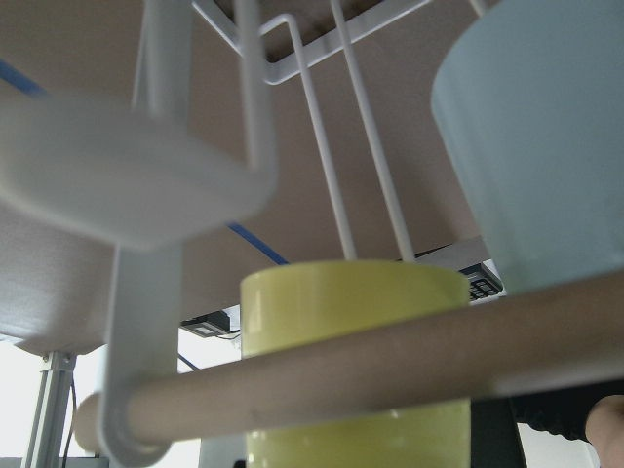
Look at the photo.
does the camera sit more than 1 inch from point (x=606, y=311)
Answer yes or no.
Yes.

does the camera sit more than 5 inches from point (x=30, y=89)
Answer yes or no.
Yes.

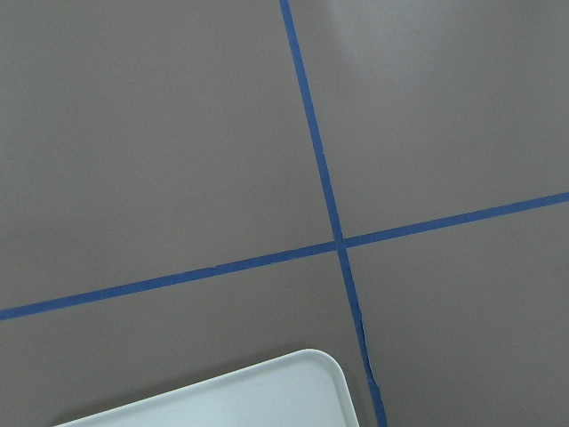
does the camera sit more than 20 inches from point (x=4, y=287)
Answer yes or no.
No.

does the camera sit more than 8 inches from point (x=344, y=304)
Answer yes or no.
Yes.

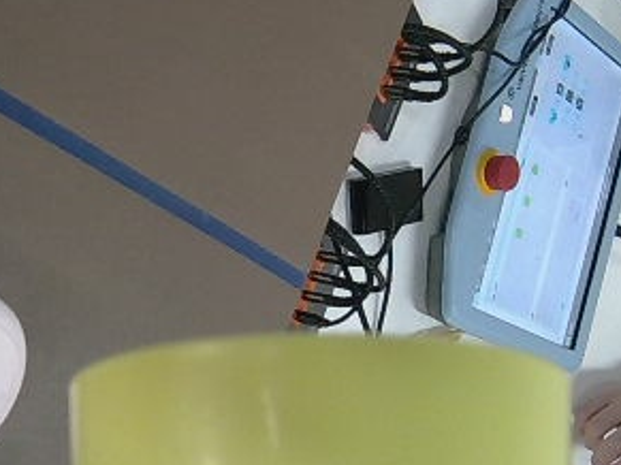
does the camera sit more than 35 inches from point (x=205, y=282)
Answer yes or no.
No.

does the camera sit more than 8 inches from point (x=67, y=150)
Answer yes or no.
Yes.

